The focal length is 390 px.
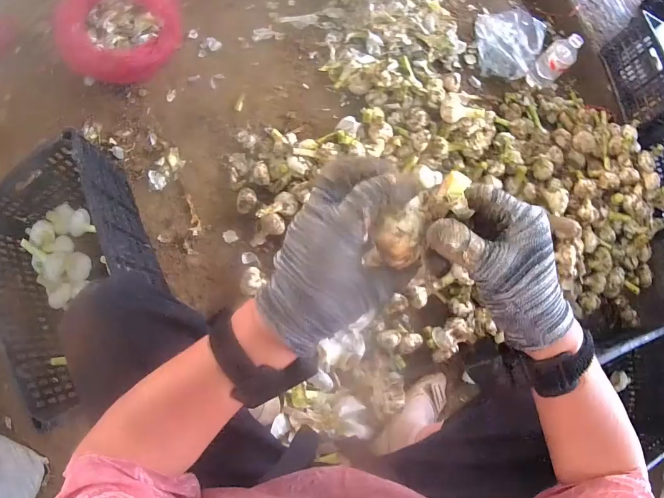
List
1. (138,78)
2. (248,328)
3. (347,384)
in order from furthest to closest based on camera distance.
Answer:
1. (138,78)
2. (347,384)
3. (248,328)

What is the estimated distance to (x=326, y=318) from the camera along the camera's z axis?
245 mm

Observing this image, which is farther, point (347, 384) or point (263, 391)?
point (347, 384)

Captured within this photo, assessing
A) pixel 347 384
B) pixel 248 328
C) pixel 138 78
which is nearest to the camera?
pixel 248 328

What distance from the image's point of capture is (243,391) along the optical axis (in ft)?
0.84

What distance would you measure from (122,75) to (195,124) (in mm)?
243

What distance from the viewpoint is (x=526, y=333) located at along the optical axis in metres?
0.23

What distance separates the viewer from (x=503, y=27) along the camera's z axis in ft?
2.68

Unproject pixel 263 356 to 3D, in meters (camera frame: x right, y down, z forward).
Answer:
(-0.046, 0.071, 0.247)

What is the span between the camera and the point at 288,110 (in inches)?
30.03

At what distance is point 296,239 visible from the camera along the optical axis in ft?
0.80

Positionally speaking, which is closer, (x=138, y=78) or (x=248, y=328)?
(x=248, y=328)

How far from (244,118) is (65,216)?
0.42 meters

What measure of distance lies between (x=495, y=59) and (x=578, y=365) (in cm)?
85.1

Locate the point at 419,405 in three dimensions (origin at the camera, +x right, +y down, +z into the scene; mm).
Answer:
(153, 280, 636)

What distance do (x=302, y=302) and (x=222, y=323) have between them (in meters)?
0.07

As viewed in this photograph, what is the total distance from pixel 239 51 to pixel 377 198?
2.424 ft

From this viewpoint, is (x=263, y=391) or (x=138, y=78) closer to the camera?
(x=263, y=391)

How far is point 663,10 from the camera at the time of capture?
27.43 inches

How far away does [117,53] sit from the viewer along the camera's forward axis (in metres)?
0.69

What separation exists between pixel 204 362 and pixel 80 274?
0.52 m

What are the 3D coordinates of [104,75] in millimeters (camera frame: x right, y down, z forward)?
(-540, -400, 720)

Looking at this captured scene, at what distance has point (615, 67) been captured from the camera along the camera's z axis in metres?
0.75
